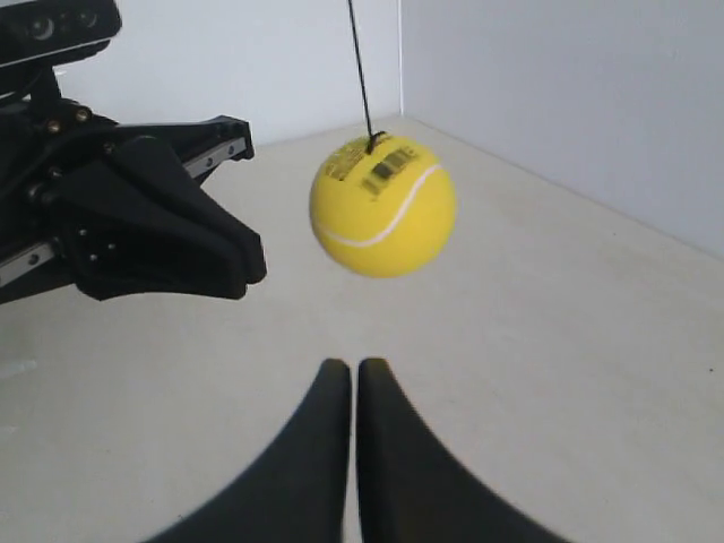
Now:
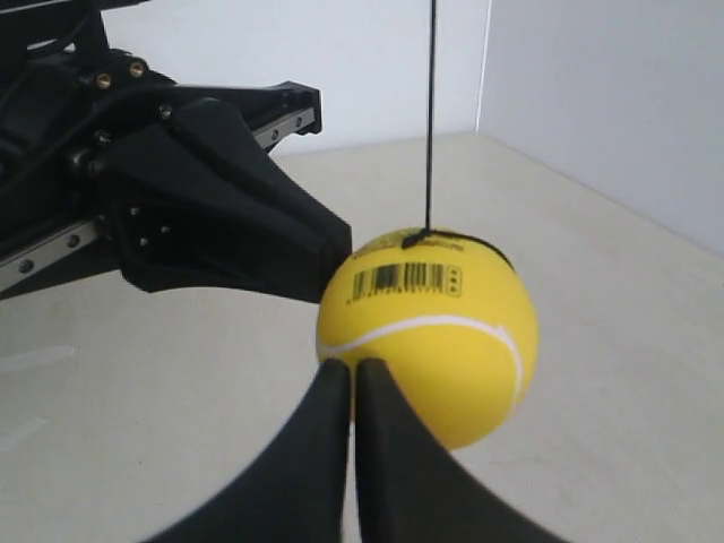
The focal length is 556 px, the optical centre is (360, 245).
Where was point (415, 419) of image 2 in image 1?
on the gripper
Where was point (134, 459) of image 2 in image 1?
[100, 449]
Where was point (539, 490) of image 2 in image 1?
[450, 425]
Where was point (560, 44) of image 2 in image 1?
[464, 29]
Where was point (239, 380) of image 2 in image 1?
[190, 370]
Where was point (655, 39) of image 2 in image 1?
[541, 21]
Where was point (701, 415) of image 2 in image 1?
[587, 348]
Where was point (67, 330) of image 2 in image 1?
[25, 345]
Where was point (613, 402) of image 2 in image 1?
[515, 346]
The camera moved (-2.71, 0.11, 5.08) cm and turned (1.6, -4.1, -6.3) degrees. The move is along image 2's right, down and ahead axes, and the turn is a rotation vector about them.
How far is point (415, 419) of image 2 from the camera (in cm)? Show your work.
Same point in image 1: it moves with the camera, so can't triangulate
Estimated depth ≈ 9.0 cm
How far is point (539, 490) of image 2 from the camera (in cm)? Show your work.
Same point in image 1: (450, 425)
Lens distortion: small
Corrected for the turn = (450, 425) rotated by (-1.6, 4.1, 6.3) degrees = (471, 456)
Parallax in x = 471 − 539 = -68 px
Pixels from centre = 471 − 360 = 111 px
Depth = (focal length × move right − pixels from centre × move ahead) ÷ parallax = (556 × (-2.71) − 111 × 5.08) ÷ (-68) = (-1506.76 − 563.88) ÷ (-68) = -2070.64 ÷ (-68) = 30.5 cm
